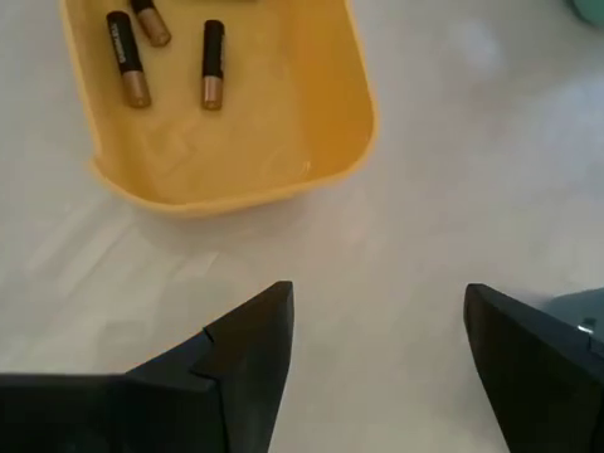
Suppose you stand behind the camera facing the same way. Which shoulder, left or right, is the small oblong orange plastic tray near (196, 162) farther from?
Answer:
Right.
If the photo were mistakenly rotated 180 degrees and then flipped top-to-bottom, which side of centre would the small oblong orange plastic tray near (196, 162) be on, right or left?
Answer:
Right.
